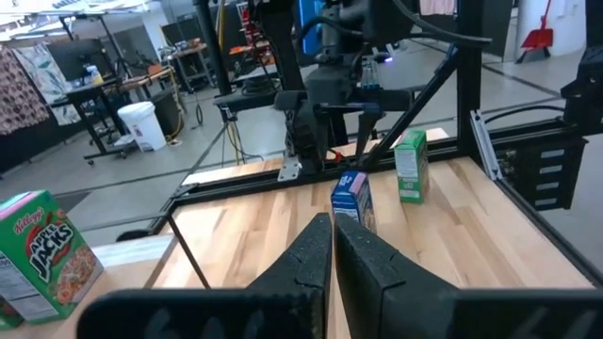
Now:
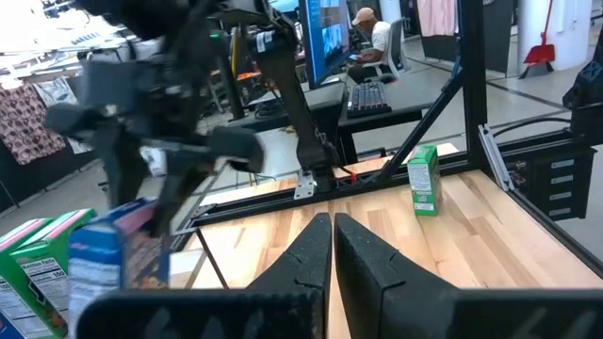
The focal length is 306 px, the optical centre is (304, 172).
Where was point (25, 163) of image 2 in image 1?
[7, 133]
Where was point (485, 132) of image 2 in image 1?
[477, 118]
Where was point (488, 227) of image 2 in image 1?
[473, 217]
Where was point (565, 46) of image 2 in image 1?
[564, 31]
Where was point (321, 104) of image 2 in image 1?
[313, 82]
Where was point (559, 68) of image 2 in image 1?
[556, 53]
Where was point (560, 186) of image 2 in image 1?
[547, 176]
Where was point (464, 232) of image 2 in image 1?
[448, 221]
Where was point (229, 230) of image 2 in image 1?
[210, 211]
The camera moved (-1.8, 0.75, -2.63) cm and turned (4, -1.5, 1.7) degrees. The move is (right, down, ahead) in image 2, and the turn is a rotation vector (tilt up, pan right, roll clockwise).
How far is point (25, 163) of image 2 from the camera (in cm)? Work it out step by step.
In image 1: (7, 133)
Lens distortion: small
Corrected for the turn = (7, 133) rotated by (-4, 1.5, -1.7) degrees = (23, 164)
Disparity in x = 23 − 25 = -2 px, too small to triangulate
Depth by eye ≈ 474.8 cm
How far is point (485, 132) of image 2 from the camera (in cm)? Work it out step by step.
In image 1: (477, 118)
Lens distortion: small
Corrected for the turn = (477, 118) rotated by (-4, 1.5, -1.7) degrees = (484, 134)
Disparity in y = 134 − 132 = 2 px, too small to triangulate
Depth by eye ≈ 65.9 cm
